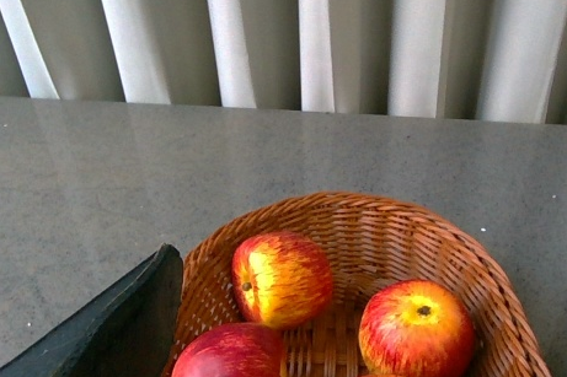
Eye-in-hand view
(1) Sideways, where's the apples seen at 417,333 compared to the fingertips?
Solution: right: 1.6 in
